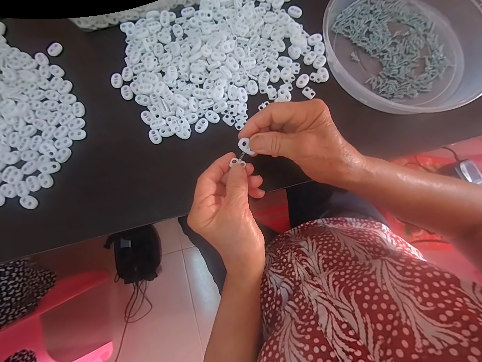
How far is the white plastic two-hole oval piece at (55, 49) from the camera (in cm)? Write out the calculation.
Edges: (46, 49), (63, 49)
Real size ≈ 2.5 cm
Size in pixels = 63 - 46 = 17 px
Focal length ≈ 210 px
Distance = focal length * real size / size in pixels = 210 * 2.5 / 17 = 30.9 cm
